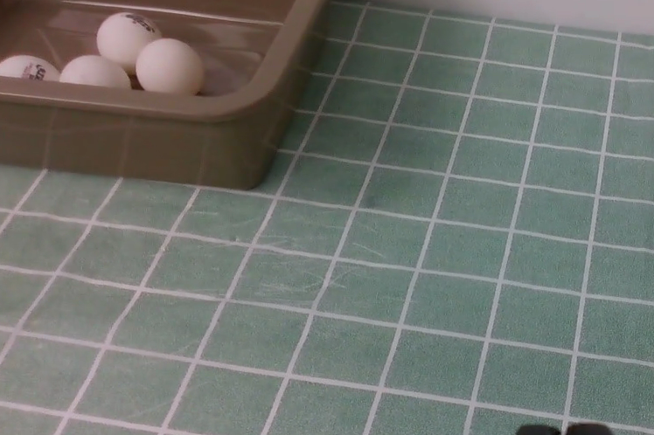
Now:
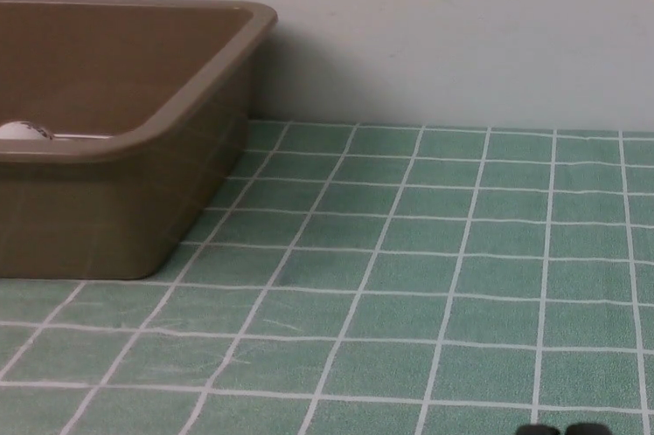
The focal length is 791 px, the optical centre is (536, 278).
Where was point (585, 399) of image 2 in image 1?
[616, 350]
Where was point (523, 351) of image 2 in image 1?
[569, 297]
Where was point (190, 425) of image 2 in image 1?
[302, 344]
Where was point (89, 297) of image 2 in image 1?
[205, 205]
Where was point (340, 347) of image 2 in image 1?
[418, 278]
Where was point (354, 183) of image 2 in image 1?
[427, 90]
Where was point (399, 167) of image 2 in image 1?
[468, 71]
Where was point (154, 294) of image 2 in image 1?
[260, 207]
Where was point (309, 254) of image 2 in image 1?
[389, 173]
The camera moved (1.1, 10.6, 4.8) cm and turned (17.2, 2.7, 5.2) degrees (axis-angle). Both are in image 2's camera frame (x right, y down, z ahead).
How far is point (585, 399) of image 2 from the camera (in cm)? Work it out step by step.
In image 1: (616, 350)
Lens distortion: small
Without the rotation = (616, 350) rotated by (-17.2, -2.7, -5.2) degrees = (601, 596)
Disparity in y = 596 - 399 = 197 px
Pixels from centre = 596 - 278 = 318 px
Depth = (focal length · move down - pixels from centre · move ahead) / disparity = (791 · 10.6 - 318 · 4.8) / 197 = (8384.6 - 1526.4) / 197 = 6858.2 / 197 = 34.8 cm
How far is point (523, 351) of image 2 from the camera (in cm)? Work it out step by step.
In image 1: (569, 297)
Lens distortion: small
Without the rotation = (569, 297) rotated by (-17.2, -2.7, -5.2) degrees = (545, 542)
Disparity in y = 542 - 351 = 191 px
Pixels from centre = 542 - 278 = 264 px
Depth = (focal length · move down - pixels from centre · move ahead) / disparity = (791 · 10.6 - 264 · 4.8) / 191 = (8384.6 - 1267.2) / 191 = 7117.4 / 191 = 37.3 cm
